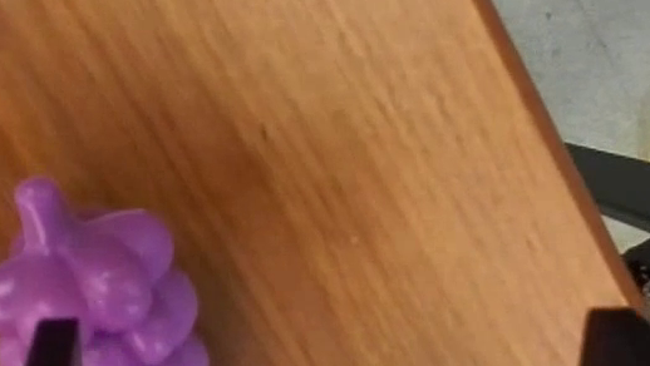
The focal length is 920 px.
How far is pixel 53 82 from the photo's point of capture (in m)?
0.194

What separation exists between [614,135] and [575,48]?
4.07 inches

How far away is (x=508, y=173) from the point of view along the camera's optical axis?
21.4 centimetres

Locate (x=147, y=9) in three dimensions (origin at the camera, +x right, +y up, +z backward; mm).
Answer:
(-38, 37, -195)

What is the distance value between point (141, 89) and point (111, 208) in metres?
0.027

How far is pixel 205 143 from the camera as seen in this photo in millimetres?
201

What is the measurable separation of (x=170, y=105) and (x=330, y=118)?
0.115 ft

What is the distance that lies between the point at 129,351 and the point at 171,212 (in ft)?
0.133

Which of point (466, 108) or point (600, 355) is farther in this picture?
point (466, 108)

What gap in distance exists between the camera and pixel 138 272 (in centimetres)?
16.9

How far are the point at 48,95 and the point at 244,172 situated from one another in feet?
0.150

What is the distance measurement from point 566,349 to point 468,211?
4.1cm

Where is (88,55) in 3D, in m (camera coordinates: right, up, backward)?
(-0.051, 0.027, -0.194)

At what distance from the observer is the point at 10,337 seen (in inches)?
6.64

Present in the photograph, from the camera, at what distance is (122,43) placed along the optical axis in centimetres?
19.5

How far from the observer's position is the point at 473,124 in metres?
0.211

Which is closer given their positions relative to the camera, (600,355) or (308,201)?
(600,355)

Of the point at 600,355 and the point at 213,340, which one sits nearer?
the point at 600,355

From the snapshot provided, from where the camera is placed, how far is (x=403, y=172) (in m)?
0.210

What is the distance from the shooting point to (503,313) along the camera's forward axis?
0.219 metres

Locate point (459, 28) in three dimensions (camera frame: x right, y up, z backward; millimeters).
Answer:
(28, 33, -207)
